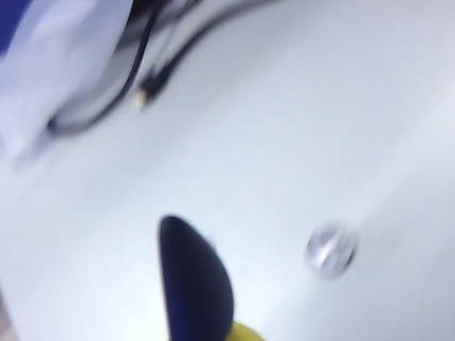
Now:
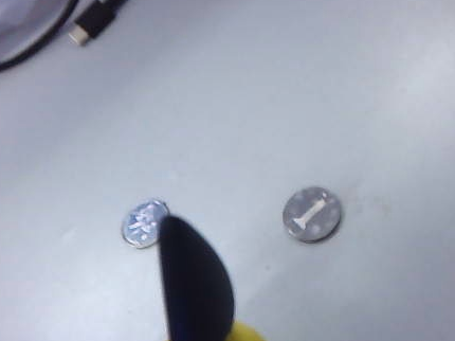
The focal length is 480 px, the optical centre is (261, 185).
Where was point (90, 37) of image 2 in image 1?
[148, 99]
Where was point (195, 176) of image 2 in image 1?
[230, 216]
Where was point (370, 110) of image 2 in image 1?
[376, 154]
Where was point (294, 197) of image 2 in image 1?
[311, 232]
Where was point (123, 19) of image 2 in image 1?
[176, 82]
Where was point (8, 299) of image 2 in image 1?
[84, 322]
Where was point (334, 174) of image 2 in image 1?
[345, 211]
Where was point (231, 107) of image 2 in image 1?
[260, 155]
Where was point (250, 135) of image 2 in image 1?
[276, 179]
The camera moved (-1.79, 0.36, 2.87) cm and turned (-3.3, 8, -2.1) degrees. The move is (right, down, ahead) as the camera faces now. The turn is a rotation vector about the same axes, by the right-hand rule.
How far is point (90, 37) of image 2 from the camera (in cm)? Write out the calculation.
Match in image 1: (148, 99)
Lens distortion: small
Without the rotation = (148, 99) rotated by (3.3, -8, 2.1) degrees = (76, 60)
Shift in y = 60 - 37 = 23 px
Pixels from centre = 60 - 185 = -125 px
Depth = (focal length × move down - pixels from centre × move ahead) / shift = (480 × 0.36 - (-125) × 2.87) / 23 = (172.8 - (-358.75)) / 23 = 531.55 / 23 = 23.1 cm
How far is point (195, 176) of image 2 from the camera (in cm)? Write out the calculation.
Match in image 1: (230, 216)
Lens distortion: small
Without the rotation = (230, 216) rotated by (3.3, -8, 2.1) degrees = (161, 186)
Shift in x = 161 - 195 = -34 px
Pixels from centre = 161 - 261 = -100 px
Depth = (focal length × move right - pixels from centre × move ahead) / shift = (480 × (-1.79) - (-100) × 2.87) / (-34) = (-859.2 - (-287)) / (-34) = -572.2 / (-34) = 16.8 cm
